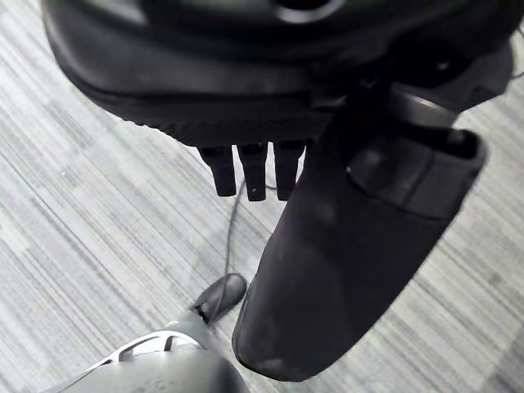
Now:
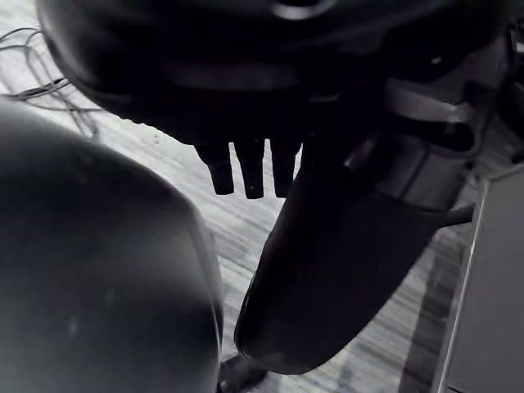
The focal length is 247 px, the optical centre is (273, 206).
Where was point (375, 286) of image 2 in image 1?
on the gripper
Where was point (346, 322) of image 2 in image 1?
on the gripper
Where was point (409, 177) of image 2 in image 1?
on the gripper
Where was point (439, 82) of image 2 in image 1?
on the gripper
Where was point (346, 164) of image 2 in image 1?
on the gripper
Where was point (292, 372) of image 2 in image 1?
on the gripper
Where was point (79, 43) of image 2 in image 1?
on the gripper
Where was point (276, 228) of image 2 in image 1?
on the gripper
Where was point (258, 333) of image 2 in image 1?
on the gripper
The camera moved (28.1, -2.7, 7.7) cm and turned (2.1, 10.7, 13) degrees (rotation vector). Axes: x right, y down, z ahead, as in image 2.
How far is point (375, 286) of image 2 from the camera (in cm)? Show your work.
Same point in image 1: it moves with the camera, so can't triangulate
Depth ≈ 6.0 cm
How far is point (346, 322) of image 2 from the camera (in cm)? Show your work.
Same point in image 1: it moves with the camera, so can't triangulate
Depth ≈ 6.7 cm
